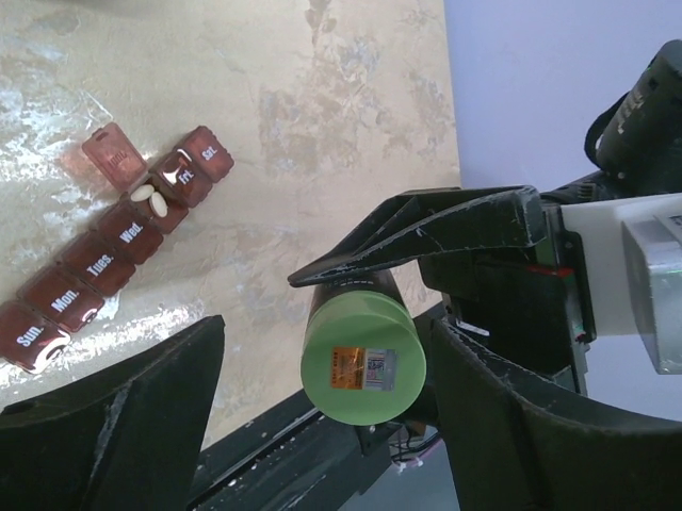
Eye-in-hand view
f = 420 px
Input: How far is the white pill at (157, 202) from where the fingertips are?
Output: About 21.5 cm
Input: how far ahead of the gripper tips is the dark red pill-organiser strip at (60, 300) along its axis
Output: About 6.7 cm
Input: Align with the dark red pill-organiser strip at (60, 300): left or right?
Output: Left
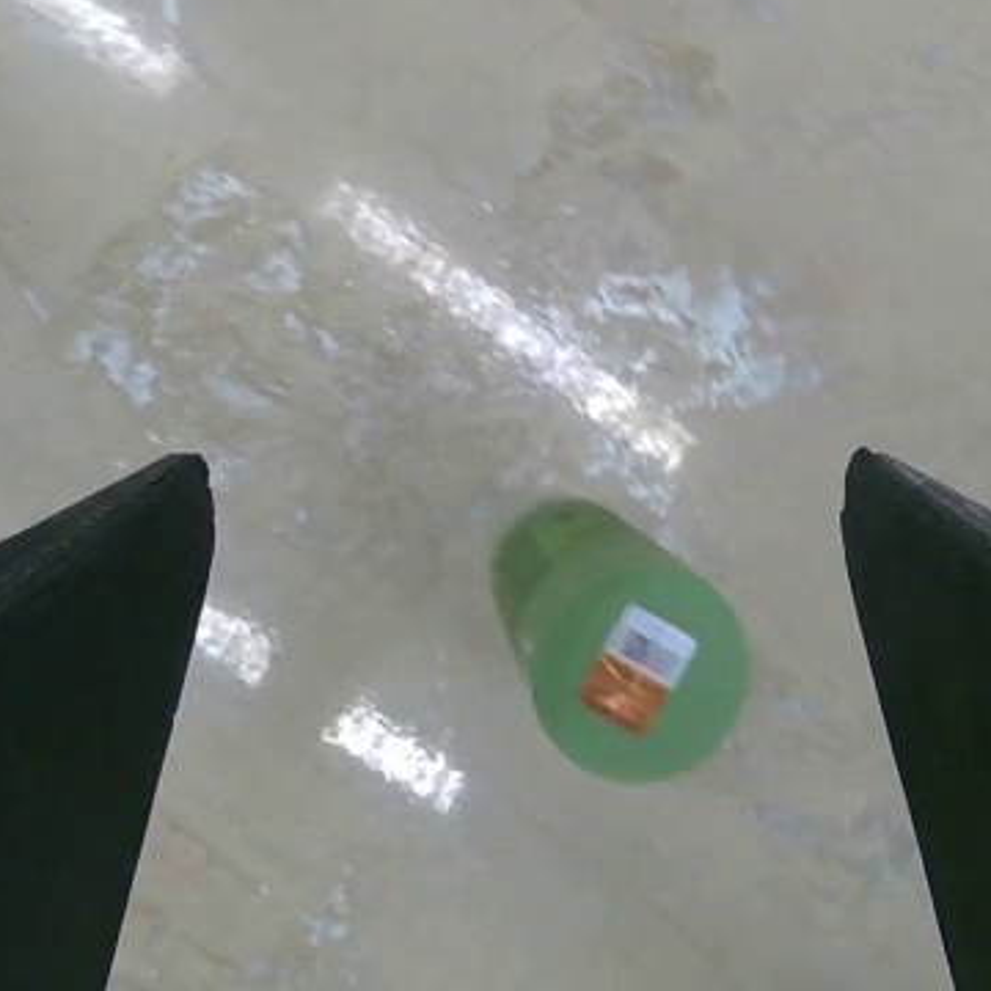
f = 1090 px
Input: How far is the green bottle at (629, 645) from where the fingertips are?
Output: About 10.1 cm
